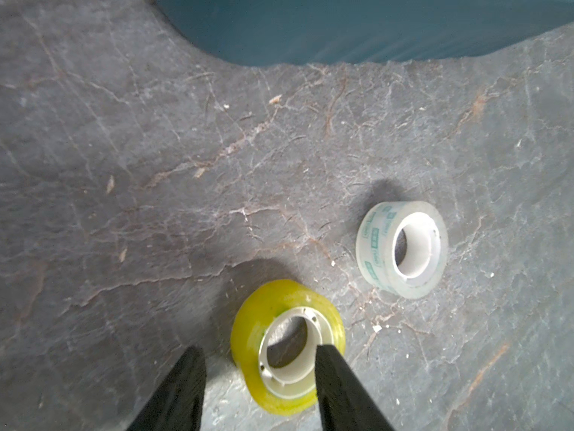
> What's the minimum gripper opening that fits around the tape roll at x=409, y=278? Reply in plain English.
Somewhere near 5 cm.
